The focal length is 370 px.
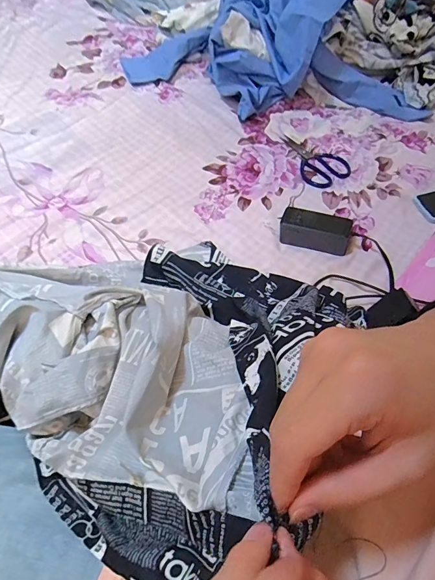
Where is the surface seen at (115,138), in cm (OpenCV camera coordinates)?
(-21.3, -32.2, 93.5)

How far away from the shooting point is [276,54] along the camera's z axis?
3.106 feet

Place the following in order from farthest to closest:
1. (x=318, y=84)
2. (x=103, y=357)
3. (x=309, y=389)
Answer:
(x=318, y=84), (x=103, y=357), (x=309, y=389)

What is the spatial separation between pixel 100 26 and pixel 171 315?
1115mm

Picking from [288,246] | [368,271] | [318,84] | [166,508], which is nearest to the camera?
[166,508]

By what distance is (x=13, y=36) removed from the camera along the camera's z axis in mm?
1213

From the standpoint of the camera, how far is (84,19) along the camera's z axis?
1.272 m

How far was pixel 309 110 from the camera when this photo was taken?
0.983m

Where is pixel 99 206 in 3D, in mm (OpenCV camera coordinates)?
(-219, -150, 802)

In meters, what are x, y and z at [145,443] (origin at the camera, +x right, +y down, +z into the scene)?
(-0.063, 0.141, 0.331)

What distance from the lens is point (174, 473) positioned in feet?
0.914

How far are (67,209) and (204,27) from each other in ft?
2.082

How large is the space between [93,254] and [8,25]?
0.894 m

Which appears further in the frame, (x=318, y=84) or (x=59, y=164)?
(x=318, y=84)

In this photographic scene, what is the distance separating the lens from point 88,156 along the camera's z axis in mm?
898

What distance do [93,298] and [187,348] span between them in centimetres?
13.2

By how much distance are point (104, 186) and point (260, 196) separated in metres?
0.317

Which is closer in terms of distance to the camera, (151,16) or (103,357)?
(103,357)

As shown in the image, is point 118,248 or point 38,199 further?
point 38,199

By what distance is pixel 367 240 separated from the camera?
0.679m

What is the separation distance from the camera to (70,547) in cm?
32.0

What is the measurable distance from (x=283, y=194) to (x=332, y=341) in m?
0.681

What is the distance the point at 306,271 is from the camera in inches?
25.92
